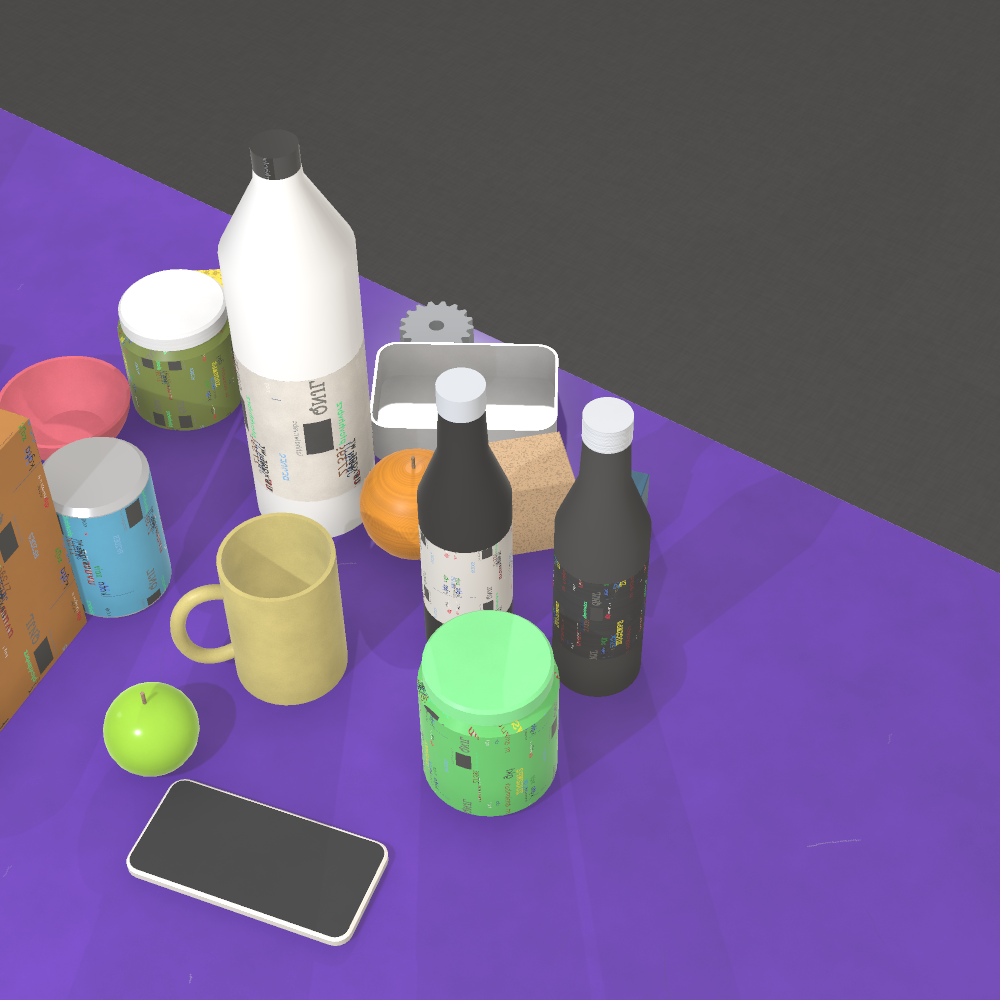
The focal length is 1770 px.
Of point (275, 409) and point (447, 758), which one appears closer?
point (447, 758)

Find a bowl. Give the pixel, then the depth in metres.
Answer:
(68, 400), 1.359 metres

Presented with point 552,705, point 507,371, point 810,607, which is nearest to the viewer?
point 552,705

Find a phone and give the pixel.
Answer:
[259, 861]

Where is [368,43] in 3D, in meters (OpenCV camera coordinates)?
(-0.210, -0.731, 2.832)

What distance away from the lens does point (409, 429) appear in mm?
1298

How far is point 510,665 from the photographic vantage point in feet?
3.46

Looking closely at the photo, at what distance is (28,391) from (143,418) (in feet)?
0.29

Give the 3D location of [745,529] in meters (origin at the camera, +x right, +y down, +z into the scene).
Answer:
(0.177, 0.021, 1.274)

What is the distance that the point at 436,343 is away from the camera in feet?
4.46

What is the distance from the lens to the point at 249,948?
1049 millimetres

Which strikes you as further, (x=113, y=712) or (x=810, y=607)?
(x=810, y=607)

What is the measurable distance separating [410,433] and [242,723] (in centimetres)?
26.2

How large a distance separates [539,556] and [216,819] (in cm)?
30.3

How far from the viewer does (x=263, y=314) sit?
44.04 inches

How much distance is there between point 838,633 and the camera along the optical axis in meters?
1.21

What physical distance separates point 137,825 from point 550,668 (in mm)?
283

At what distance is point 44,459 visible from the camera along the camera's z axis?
1302 mm

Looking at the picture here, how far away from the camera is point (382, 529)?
1.22 m
